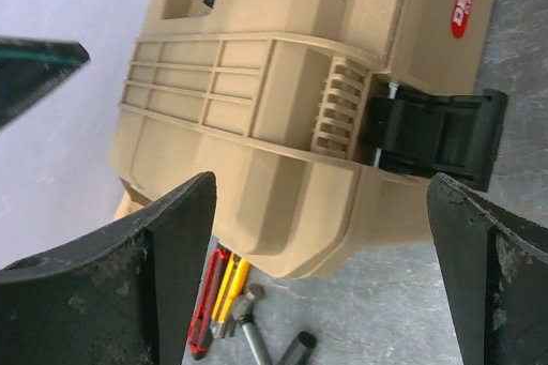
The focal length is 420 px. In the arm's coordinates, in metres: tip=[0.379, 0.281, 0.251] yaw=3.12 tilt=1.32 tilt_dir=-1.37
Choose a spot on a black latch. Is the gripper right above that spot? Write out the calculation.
Black latch: at (435, 133)
Spot straight below the gripper: (525, 234)
Error right in the picture ≈ 0.015 m (measured in the arm's xy plane; from this camera angle, the point appears left of the landing spot)
Error up in the picture ≈ 0.033 m
Picture right, in the arm's axes = (cos(yaw), sin(yaw)) = (cos(3.12), sin(3.12)) = (-1.000, 0.022)
Picture up, in the arm's axes = (-sin(yaw), cos(yaw)) = (-0.022, -1.000)
Move = error right × picture right + error up × picture up = 0.015 × (-1.000, 0.022) + 0.033 × (-0.022, -1.000) = (-0.016, -0.033) m
New position = tip + move = (0.379, 0.281) + (-0.016, -0.033) = (0.363, 0.248) m
Distance to move = √((-0.016)² + (-0.033)²) = 0.037 m
Lined up (within 0.02 m)? 0.037 ≥ 0.02, so no
